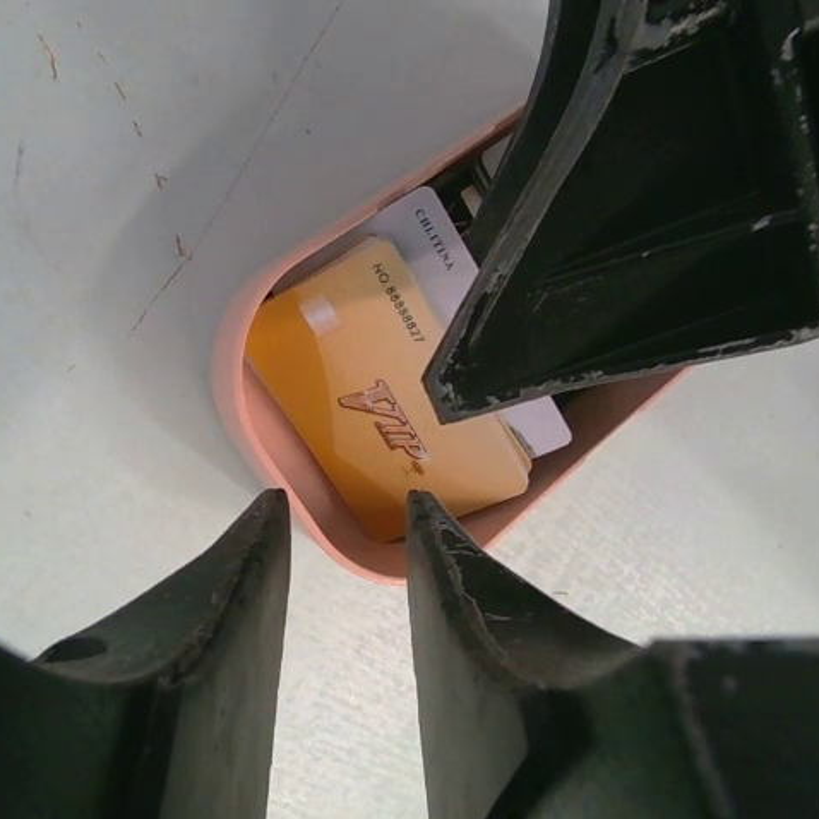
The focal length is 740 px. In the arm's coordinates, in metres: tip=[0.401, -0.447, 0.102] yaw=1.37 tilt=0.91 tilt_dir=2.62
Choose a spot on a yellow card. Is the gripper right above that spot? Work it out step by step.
Yellow card: pixel (346, 333)
Where the gripper would land: (263, 470)
Offset right in the picture ≈ 0.021 m
Offset up in the picture ≈ 0.038 m
Picture right, in the arm's axes = (cos(yaw), sin(yaw)) = (cos(1.37), sin(1.37)) = (0.199, 0.980)
Picture up, in the arm's axes = (-sin(yaw), cos(yaw)) = (-0.980, 0.199)
Move = offset right · picture right + offset up · picture up = 0.021 · (0.199, 0.980) + 0.038 · (-0.980, 0.199) = (-0.033, 0.028) m
New position = tip + move = (0.401, -0.447) + (-0.033, 0.028) = (0.368, -0.419) m
Distance to move = √((-0.033)² + 0.028²) = 0.043 m
Lined up (within 0.02 m)? 0.043 ≥ 0.02, so no
